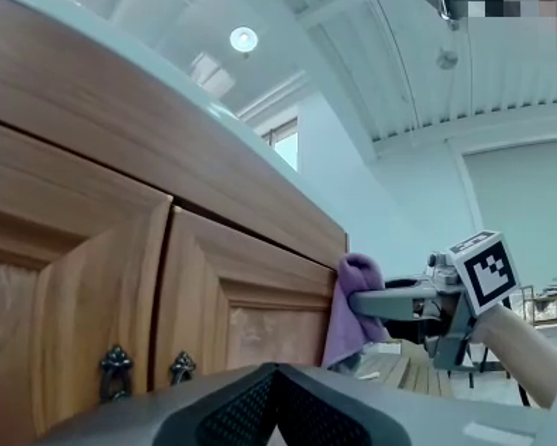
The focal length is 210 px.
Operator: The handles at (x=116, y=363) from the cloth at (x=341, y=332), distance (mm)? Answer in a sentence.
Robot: A straight line from the handles at (x=116, y=363) to the cloth at (x=341, y=332) would be 230 millimeters long.
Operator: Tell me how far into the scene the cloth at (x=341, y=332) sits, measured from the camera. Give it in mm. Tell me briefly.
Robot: The cloth at (x=341, y=332) is at a depth of 227 millimeters.
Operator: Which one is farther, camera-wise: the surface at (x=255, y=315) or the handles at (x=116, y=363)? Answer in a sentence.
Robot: Comparing how far the surface at (x=255, y=315) and the handles at (x=116, y=363) are from the camera, the farther is the surface at (x=255, y=315).
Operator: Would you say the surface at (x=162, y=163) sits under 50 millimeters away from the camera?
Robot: No.
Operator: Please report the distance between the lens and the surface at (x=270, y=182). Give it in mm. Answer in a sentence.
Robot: The surface at (x=270, y=182) lies at roughly 200 millimeters from the camera.
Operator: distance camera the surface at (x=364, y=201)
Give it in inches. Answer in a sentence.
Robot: The surface at (x=364, y=201) appears at a camera distance of 115.1 inches.
